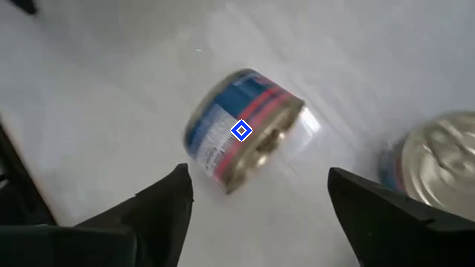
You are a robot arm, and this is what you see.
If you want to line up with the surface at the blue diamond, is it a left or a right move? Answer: left
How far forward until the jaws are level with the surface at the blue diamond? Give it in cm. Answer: 1.5
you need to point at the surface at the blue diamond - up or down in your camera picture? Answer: up
